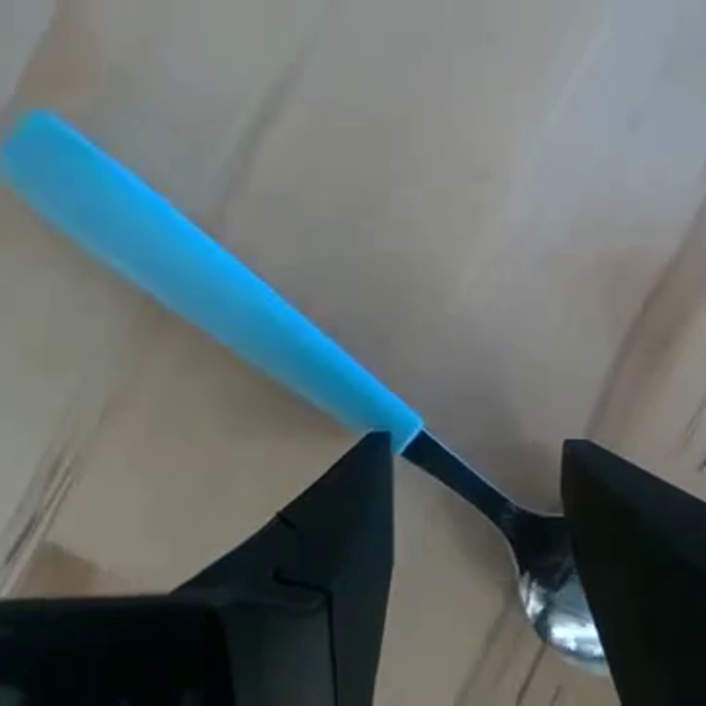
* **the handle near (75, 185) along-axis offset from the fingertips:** 0.011 metres
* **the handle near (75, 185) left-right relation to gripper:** left
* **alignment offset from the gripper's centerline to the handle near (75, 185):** left by 0.070 metres, up by 0.045 metres
